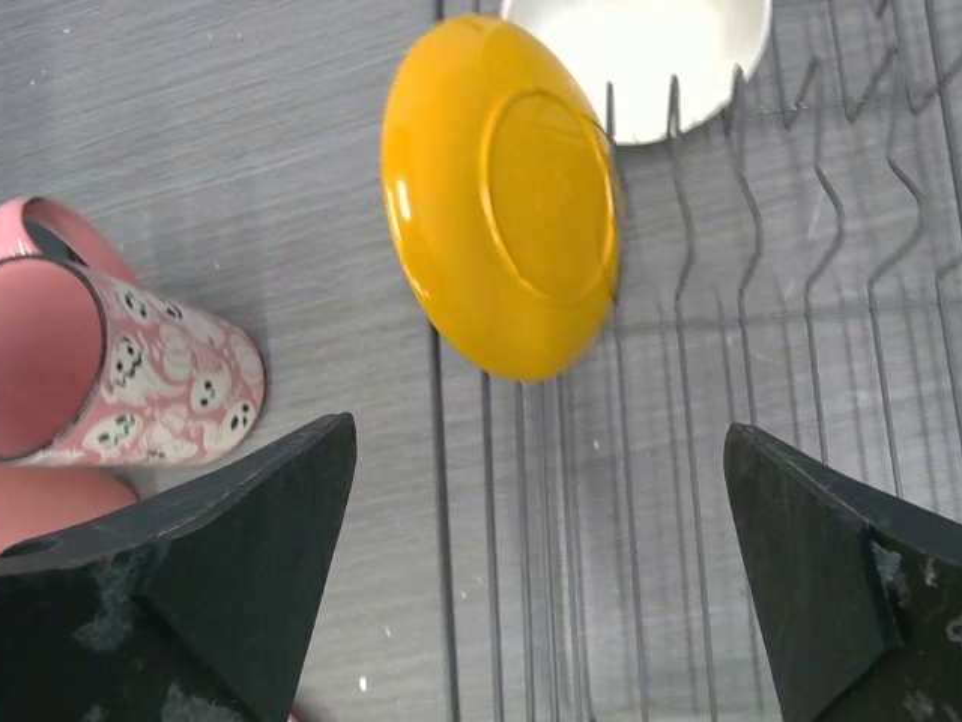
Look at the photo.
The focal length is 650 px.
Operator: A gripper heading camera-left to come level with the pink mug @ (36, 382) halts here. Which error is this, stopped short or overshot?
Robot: stopped short
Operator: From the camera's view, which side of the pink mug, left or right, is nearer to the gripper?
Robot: right
